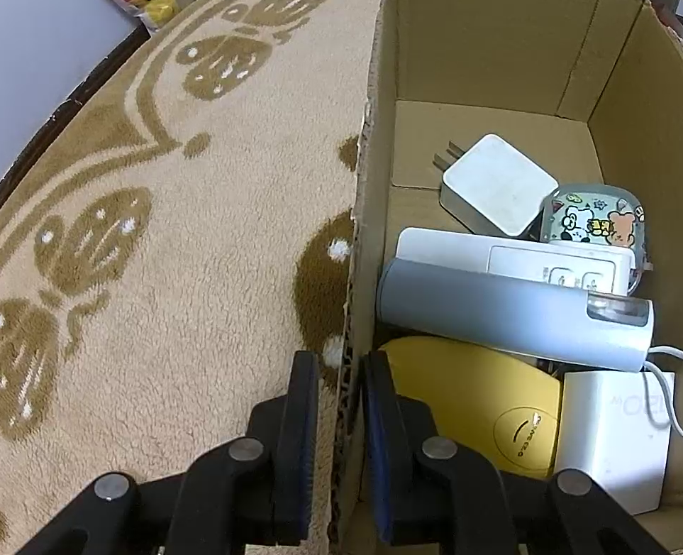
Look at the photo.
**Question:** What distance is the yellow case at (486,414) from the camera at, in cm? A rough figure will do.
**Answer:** 16 cm.

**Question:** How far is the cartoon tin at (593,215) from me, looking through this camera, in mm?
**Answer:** 173 mm.

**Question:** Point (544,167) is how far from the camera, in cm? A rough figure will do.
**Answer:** 24 cm.

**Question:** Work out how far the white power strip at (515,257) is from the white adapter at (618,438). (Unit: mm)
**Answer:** 87 mm.

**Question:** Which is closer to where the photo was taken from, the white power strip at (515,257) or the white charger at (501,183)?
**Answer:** The white power strip.

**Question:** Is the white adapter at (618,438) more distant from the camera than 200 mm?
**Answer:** No.

